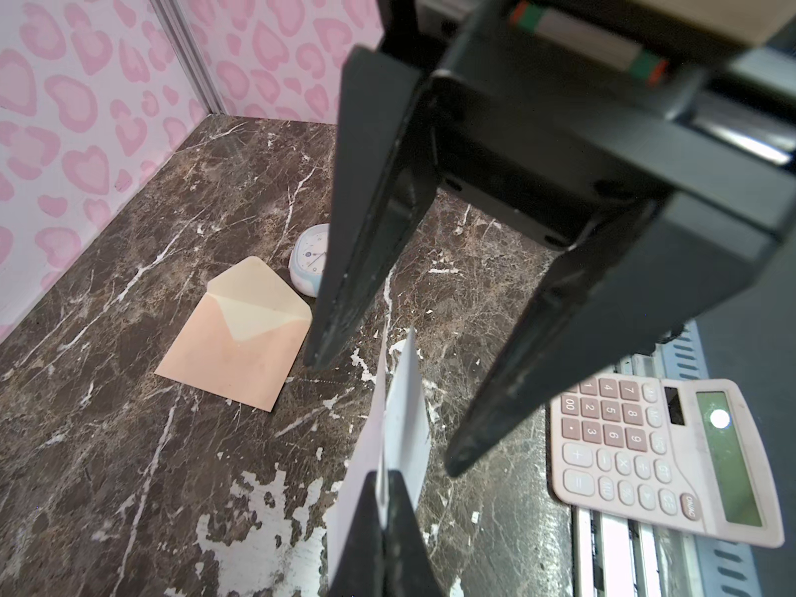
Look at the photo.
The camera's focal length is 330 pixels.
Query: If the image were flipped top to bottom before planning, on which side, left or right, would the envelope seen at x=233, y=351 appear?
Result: Left.
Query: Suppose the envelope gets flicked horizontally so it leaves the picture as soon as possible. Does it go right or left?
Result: Left.
